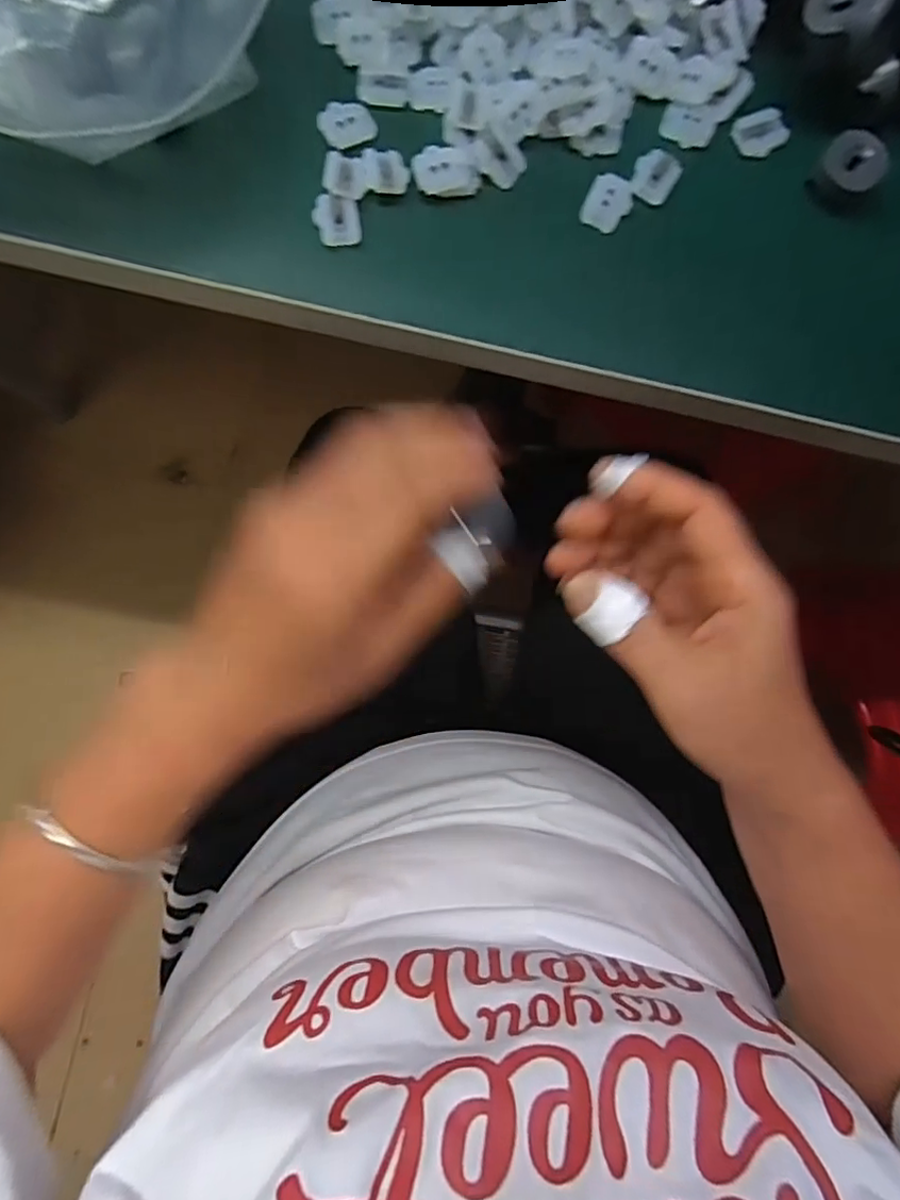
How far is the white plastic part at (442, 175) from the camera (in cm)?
24.9
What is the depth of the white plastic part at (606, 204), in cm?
25.5
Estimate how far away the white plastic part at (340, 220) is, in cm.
24.7
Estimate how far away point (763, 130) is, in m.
0.260
